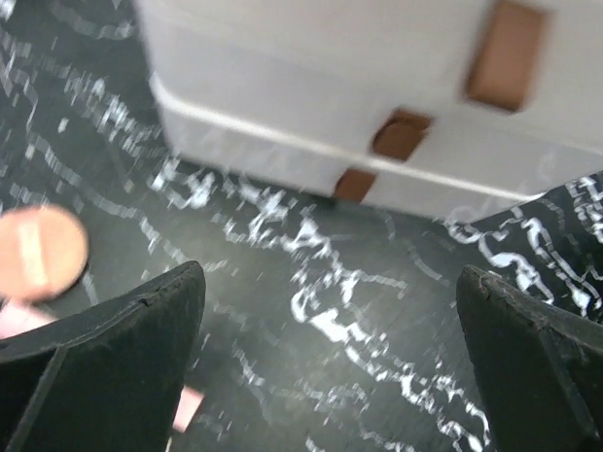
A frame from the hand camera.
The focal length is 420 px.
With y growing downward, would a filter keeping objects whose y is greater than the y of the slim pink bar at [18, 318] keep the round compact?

no

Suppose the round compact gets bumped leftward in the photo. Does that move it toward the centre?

no

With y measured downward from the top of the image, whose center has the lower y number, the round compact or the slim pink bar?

the round compact

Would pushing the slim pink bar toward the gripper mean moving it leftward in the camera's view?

no

